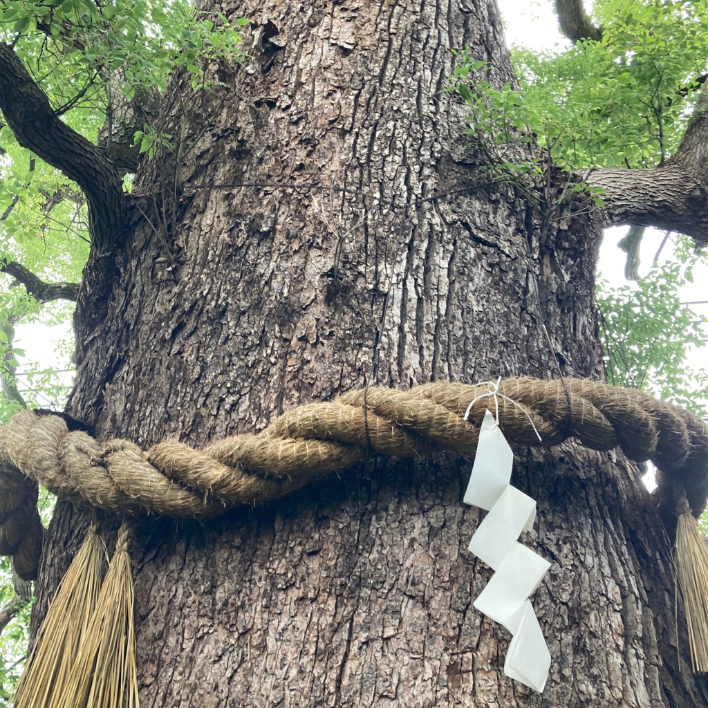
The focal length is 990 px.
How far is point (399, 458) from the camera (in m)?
1.635
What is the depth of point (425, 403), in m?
1.572
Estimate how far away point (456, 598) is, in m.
1.504
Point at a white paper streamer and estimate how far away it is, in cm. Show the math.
Pixel: (507, 556)
Edges: (490, 392), (534, 689)
Apparent size = √((534 - 490)² + (689 - 392)²) = 300 px
Physical size ≈ 44.0 cm
Distance = focal length · physical size / apparent size = 990 · 44.0 / 300 = 145.2 cm
